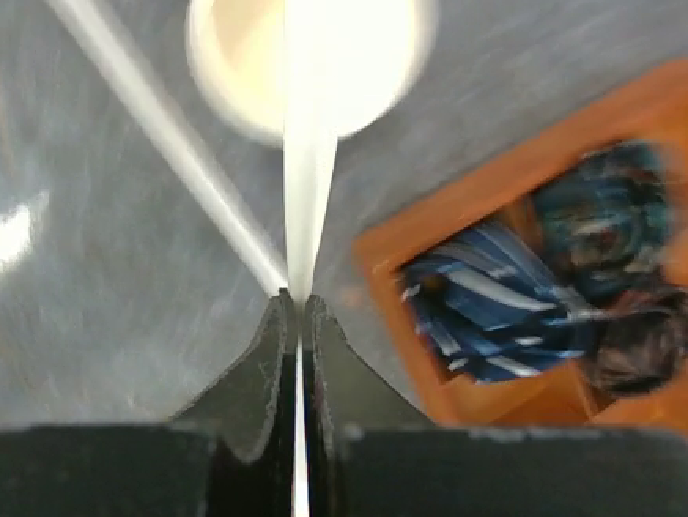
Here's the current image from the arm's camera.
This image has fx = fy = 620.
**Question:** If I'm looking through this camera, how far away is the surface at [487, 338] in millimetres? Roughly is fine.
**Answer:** 343

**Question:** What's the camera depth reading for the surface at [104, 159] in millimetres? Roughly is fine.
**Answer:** 310

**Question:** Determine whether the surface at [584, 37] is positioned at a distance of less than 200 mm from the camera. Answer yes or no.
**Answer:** no

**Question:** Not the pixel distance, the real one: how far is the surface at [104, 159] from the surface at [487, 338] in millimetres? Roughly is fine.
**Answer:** 225

